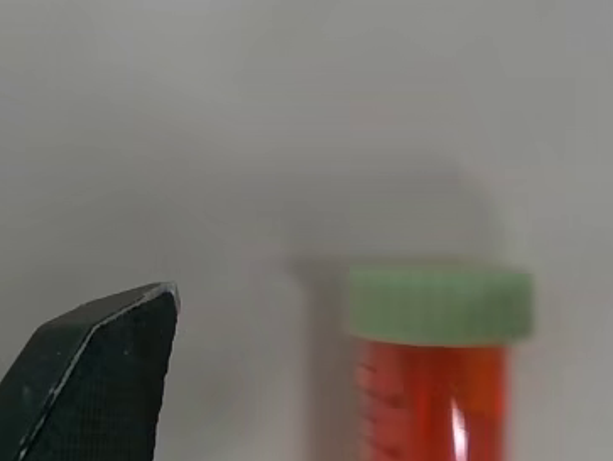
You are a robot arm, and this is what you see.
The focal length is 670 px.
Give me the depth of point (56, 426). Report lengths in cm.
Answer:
That's 6 centimetres.
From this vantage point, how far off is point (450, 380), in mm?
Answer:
Somewhere near 112 millimetres.
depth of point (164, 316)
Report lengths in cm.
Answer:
Depth: 9 centimetres.
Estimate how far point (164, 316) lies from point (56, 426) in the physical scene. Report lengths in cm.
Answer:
I'd say 3 centimetres.
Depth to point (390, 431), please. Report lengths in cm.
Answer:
Roughly 12 centimetres from the viewpoint.
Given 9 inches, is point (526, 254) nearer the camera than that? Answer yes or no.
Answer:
Yes
